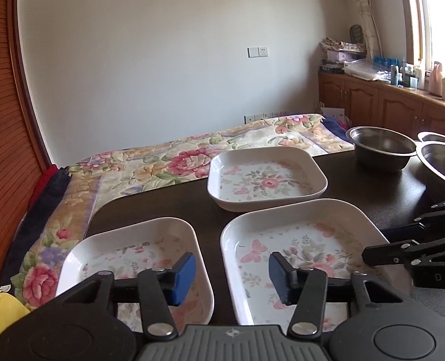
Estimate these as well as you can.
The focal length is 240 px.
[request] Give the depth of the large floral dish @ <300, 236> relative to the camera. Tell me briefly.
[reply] Around 23.6 cm.
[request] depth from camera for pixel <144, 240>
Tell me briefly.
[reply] I'd say 25.7 cm.
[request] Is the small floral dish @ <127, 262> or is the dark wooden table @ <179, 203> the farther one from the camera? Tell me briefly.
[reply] That would be the dark wooden table.
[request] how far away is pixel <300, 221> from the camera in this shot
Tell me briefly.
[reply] Approximately 25.3 cm.
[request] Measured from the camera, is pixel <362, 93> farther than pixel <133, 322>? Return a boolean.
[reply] true
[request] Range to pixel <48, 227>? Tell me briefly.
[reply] I'd say 62.3 cm.
